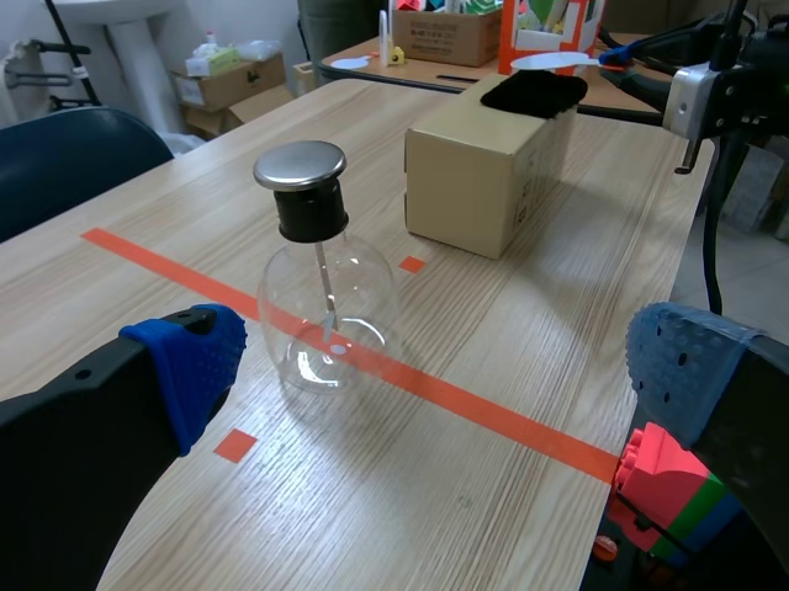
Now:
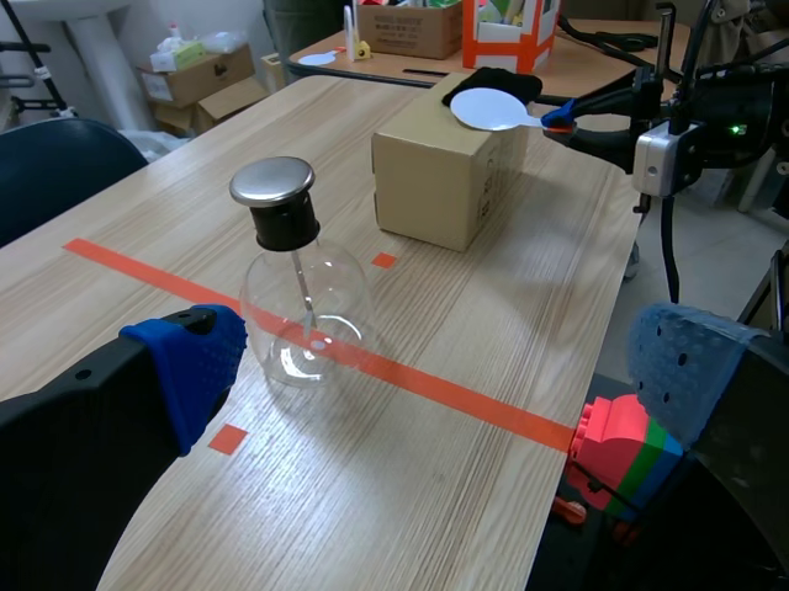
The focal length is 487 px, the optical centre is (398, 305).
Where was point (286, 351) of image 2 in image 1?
[303, 354]
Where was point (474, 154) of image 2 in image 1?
[514, 154]
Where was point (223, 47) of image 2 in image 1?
[257, 54]
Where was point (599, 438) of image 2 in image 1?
[652, 470]
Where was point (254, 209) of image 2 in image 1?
[278, 194]
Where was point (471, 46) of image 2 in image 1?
[509, 52]
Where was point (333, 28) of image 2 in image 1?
[367, 36]
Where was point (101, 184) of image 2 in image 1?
[125, 175]
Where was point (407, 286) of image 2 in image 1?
[435, 292]
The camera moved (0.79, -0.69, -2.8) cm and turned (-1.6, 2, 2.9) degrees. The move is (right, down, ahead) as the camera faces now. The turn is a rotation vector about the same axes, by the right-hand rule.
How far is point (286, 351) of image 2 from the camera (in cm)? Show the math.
Match in image 1: (303, 354)
Lens distortion: small
Without the rotation = (303, 354) rotated by (1.6, -2, -2.9) degrees = (288, 346)
Disparity in y = 346 − 351 = -5 px, too small to triangulate
Depth ≈ 33.6 cm
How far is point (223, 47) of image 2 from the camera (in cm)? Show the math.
Match in image 1: (257, 54)
Lens distortion: small
Without the rotation = (257, 54) rotated by (1.6, -2, -2.9) degrees = (223, 42)
Disparity in y = 42 − 47 = -5 px, too small to triangulate
Depth ≈ 214.6 cm
